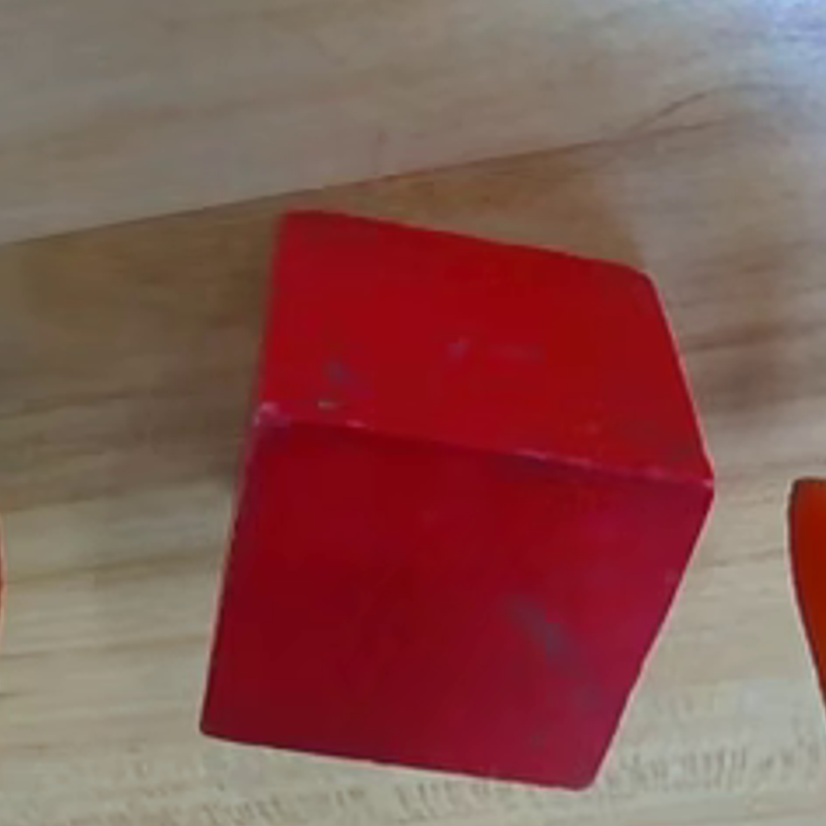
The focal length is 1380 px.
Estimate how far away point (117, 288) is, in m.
0.155
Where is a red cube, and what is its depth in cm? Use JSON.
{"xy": [463, 502], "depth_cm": 11.9}
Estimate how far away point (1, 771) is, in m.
0.201
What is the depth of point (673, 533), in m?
0.120
